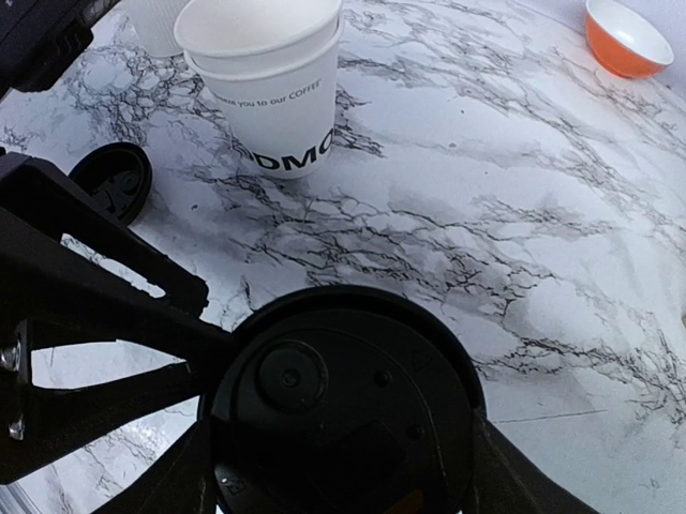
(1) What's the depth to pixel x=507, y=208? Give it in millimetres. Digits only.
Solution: 244
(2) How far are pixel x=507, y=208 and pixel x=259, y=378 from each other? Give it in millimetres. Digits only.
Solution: 219
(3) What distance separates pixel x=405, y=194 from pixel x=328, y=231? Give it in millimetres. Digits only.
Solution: 60
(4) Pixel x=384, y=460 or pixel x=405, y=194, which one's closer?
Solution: pixel x=384, y=460
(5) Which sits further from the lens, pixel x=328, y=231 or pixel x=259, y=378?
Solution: pixel x=328, y=231
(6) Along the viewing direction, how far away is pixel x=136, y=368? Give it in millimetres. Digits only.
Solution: 215
